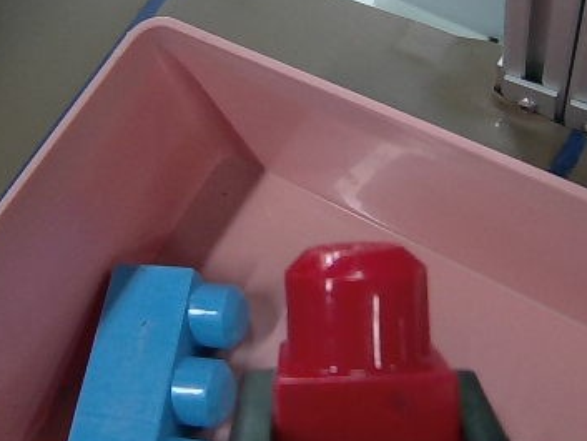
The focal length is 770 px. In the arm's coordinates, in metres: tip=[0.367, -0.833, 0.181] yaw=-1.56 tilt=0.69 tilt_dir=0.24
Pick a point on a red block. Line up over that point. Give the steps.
Red block: pixel (366, 410)
Going straight down, the gripper lands at: (357, 418)
Offset right in the picture ≈ 0.005 m
Offset up in the picture ≈ -0.006 m
Picture right, in the arm's axes = (cos(yaw), sin(yaw)) = (cos(-1.56), sin(-1.56)) = (0.011, -1.000)
Picture up, in the arm's axes = (-sin(yaw), cos(yaw)) = (1.000, 0.011)
Move = offset right × picture right + offset up × picture up = 0.005 × (0.011, -1.000) + (-0.006) × (1.000, 0.011) = (-0.006, -0.005) m
Goal = tip + move = (0.367, -0.833) + (-0.006, -0.005) = (0.361, -0.838) m
Length of the move = √((-0.006)² + (-0.005)²) = 0.008 m
Lined up before the move (within 0.02 m)? 0.008 < 0.02, so yes
